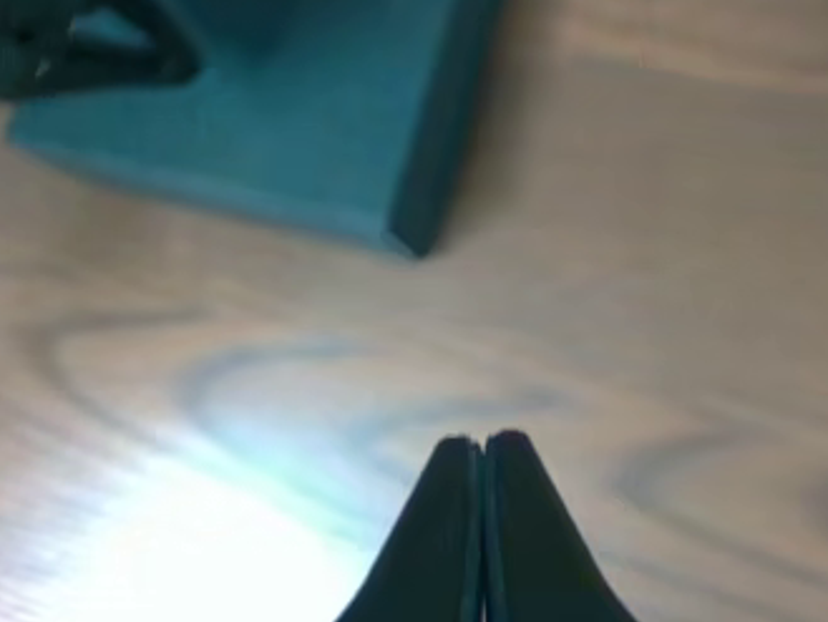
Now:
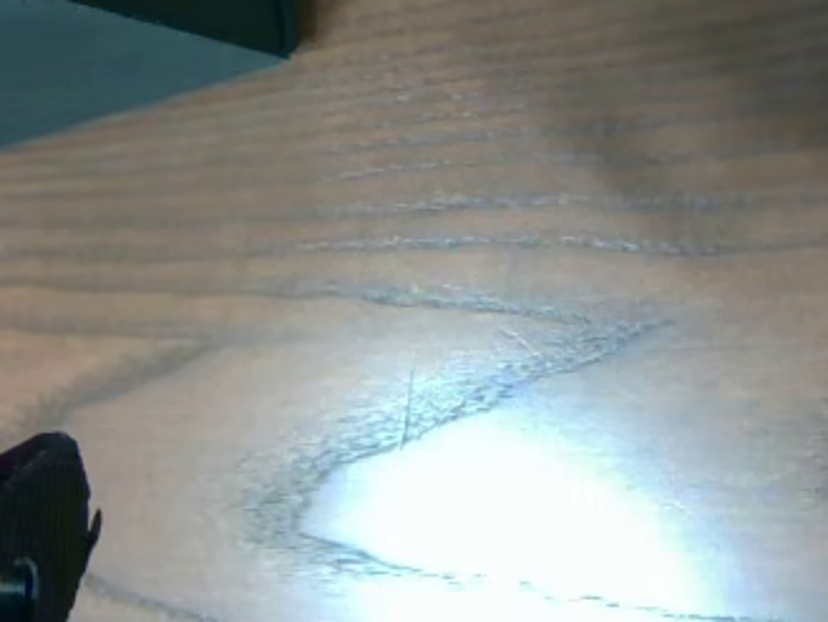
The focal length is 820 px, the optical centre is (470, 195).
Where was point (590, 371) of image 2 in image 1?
[540, 410]
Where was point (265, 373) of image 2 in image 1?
[385, 368]
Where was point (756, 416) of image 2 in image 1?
[603, 448]
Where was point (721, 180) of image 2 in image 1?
[618, 348]
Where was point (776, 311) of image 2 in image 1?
[624, 407]
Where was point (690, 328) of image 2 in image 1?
[588, 404]
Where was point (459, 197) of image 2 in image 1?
[507, 318]
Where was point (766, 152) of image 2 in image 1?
[639, 343]
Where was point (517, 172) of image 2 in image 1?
[536, 316]
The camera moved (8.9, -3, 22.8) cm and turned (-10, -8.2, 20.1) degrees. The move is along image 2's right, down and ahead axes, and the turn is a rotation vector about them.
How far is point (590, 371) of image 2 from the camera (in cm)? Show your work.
In image 1: (540, 410)
Lens distortion: small
With the camera's turn undone = (540, 410) rotated by (10, 8.2, -20.1) degrees = (701, 211)
Disparity in y = 211 - 371 = -160 px
Pixels from centre = 211 - 195 = 16 px
Depth = (focal length × move down - pixels from centre × move ahead) / disparity = (820 × (-3) - 16 × 22.8) / (-160) = (-2460 - 364.8) / (-160) = -2824.8 / (-160) = 17.7 cm
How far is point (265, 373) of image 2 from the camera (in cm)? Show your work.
In image 1: (385, 368)
Lens distortion: small
With the camera's turn undone = (385, 368) rotated by (10, 8.2, -20.1) degrees = (540, 223)
Disparity in x = 540 - 265 = 275 px
Pixels from centre = 540 - 470 = 70 px
Depth = (focal length × move right - pixels from centre × move ahead) / disparity = (820 × 8.9 - 70 × 22.8) / 275 = (7298 - 1596) / 275 = 5702 / 275 = 20.7 cm
